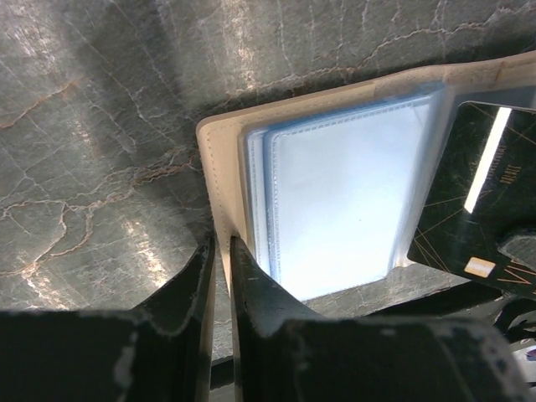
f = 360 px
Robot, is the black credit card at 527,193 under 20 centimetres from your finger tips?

Yes.

